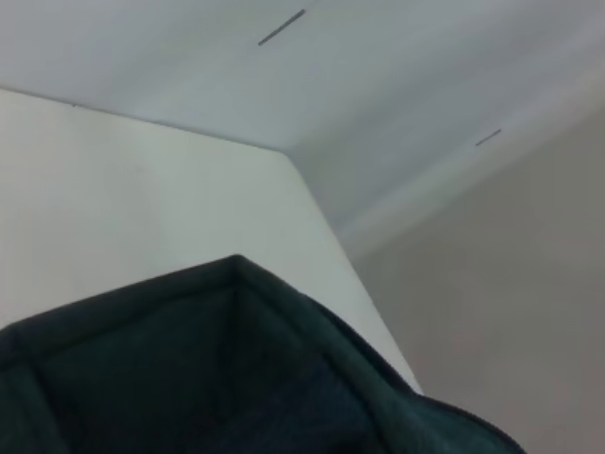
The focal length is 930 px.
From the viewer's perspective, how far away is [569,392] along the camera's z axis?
1.476m

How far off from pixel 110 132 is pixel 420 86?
39.3cm

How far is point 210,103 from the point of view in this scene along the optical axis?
73.0 cm

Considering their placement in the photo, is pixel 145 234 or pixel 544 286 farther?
pixel 544 286

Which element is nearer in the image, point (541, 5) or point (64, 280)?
point (64, 280)

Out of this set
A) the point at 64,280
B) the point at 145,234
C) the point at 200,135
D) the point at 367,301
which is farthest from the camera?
the point at 367,301

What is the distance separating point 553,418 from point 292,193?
777 millimetres

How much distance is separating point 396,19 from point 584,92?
2.016ft

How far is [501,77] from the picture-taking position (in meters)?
1.037

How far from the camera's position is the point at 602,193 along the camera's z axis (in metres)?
1.427

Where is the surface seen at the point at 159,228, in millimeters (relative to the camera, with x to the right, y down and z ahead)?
(-98, 1, 636)

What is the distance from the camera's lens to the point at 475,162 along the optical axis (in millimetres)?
1356

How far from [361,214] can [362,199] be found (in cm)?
8.4

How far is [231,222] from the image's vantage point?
74.5 centimetres

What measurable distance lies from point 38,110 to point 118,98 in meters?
0.076

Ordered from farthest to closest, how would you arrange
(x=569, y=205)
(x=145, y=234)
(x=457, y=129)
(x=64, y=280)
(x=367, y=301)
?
(x=569, y=205)
(x=457, y=129)
(x=367, y=301)
(x=145, y=234)
(x=64, y=280)

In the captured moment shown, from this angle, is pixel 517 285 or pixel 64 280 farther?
pixel 517 285

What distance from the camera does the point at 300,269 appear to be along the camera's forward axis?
0.816m

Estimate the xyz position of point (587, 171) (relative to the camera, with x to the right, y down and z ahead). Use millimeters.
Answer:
(426, -84, 1429)

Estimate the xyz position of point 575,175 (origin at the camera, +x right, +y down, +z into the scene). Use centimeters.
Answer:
(41.0, -7.9, 143.5)

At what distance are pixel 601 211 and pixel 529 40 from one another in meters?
0.547

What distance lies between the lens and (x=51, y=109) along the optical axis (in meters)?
0.593

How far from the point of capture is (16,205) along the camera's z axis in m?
0.508
